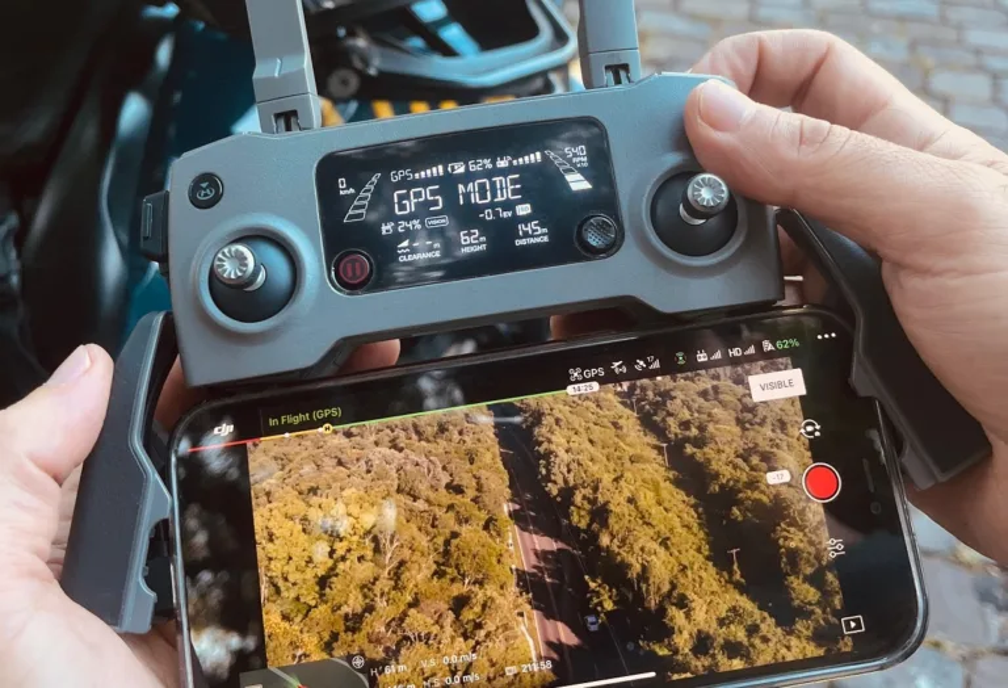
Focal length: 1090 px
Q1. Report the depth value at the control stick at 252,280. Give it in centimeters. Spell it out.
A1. twenty-five centimetres

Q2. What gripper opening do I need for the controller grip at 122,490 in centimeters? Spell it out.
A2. two centimetres

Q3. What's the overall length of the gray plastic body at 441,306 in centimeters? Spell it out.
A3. fourteen centimetres

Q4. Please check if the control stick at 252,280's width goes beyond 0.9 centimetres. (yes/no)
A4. yes

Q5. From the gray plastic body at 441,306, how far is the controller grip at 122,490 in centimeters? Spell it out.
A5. eight centimetres

